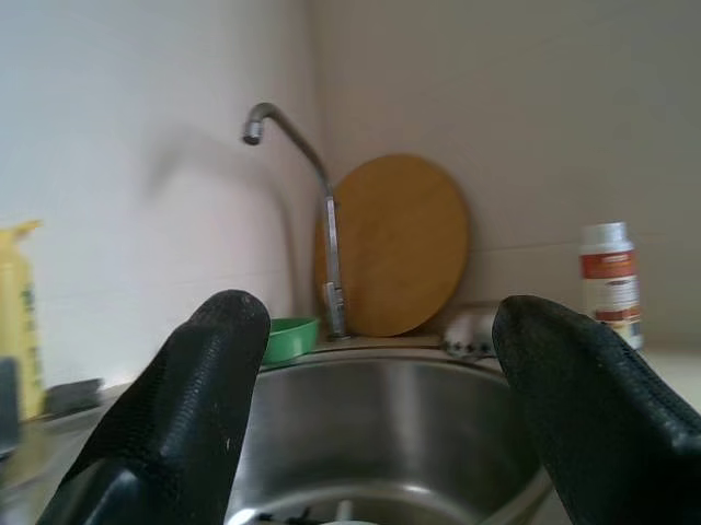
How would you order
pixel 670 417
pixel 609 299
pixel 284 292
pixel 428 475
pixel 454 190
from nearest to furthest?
pixel 670 417
pixel 609 299
pixel 428 475
pixel 454 190
pixel 284 292

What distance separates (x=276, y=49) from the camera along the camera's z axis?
79.1cm

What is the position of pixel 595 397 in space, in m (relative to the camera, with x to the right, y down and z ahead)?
(0.037, 0.020, 0.066)

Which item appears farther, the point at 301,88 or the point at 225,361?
the point at 301,88

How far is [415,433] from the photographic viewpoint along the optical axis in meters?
0.525

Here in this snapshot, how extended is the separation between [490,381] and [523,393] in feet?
1.286

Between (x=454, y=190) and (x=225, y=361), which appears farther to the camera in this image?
(x=454, y=190)

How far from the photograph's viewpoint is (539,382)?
0.268 ft

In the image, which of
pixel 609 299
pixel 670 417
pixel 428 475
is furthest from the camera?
pixel 428 475

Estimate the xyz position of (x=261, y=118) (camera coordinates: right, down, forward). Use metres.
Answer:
(-0.105, -0.171, 0.517)

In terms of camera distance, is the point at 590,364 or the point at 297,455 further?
the point at 297,455

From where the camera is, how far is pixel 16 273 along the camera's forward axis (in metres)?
0.433

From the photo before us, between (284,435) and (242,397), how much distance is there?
0.503 metres

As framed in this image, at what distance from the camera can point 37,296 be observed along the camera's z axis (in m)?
0.477

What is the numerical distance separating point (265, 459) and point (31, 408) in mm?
253

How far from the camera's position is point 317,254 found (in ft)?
2.547

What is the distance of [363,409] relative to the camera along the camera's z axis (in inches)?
21.75

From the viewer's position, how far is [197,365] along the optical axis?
67 millimetres

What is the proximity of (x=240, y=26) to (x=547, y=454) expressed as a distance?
0.838 metres

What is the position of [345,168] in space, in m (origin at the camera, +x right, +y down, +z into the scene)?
(-0.009, -0.171, 0.796)

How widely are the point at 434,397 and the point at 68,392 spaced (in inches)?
15.71

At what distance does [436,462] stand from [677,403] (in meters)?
0.496

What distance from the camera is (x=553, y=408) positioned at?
0.252ft
